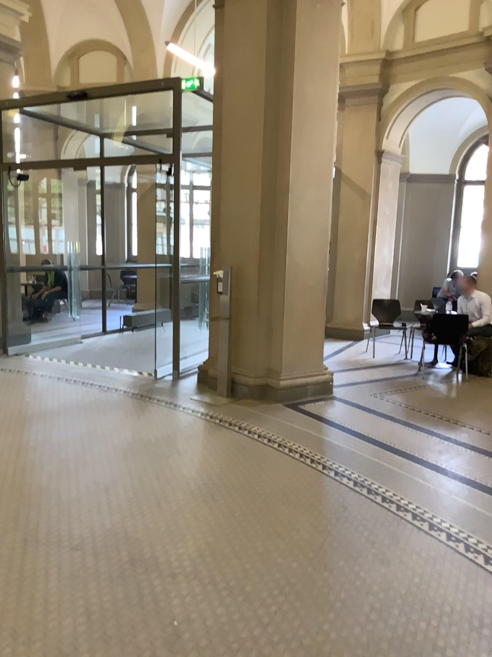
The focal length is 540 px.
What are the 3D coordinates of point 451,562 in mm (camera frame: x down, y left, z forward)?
(1173, -1017, 2717)

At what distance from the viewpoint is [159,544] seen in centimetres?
280

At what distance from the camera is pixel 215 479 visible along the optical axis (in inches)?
141

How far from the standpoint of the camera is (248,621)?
225 centimetres

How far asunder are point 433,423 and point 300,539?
2463 mm

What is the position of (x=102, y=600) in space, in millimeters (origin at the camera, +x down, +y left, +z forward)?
(1183, 625, 2355)

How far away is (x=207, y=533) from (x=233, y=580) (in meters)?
0.43

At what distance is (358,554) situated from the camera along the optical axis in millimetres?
2754

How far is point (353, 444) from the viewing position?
4.38 meters

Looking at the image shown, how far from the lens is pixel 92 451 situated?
4004 mm

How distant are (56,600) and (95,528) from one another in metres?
0.59

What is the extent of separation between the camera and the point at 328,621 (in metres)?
2.26

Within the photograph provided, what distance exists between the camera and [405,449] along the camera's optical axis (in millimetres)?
4281

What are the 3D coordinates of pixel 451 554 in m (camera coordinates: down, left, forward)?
(1.16, -1.04, 2.79)

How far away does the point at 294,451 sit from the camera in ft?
13.6
